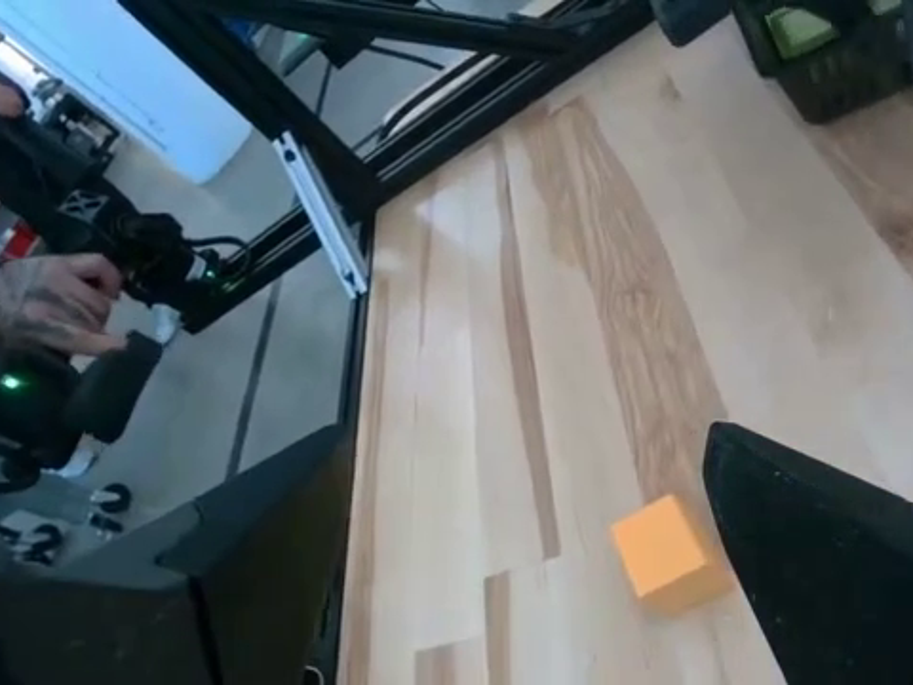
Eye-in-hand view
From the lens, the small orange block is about 9 inches away.
